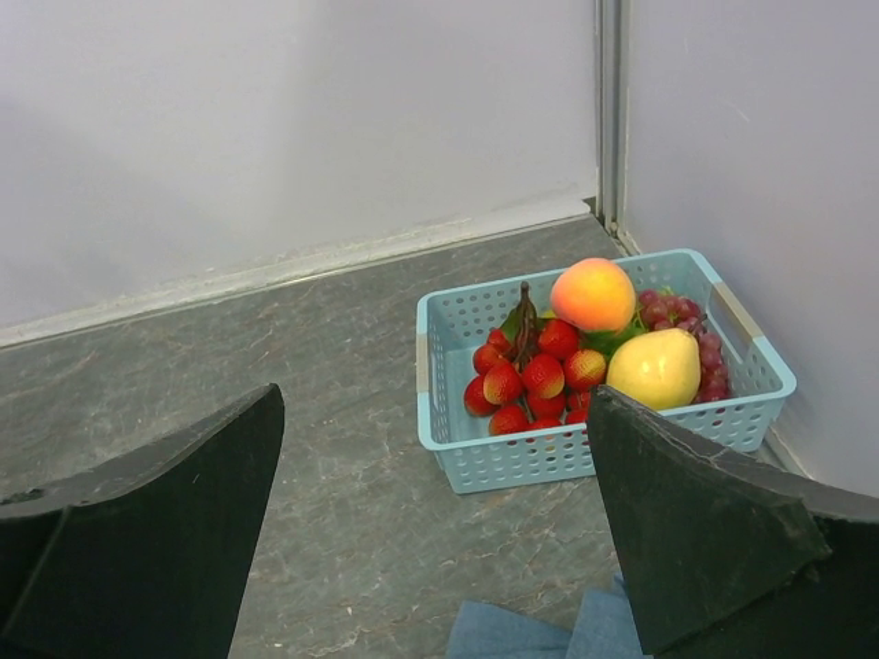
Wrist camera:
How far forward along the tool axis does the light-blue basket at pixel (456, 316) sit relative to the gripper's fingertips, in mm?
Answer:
306 mm
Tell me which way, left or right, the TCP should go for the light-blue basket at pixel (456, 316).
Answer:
right
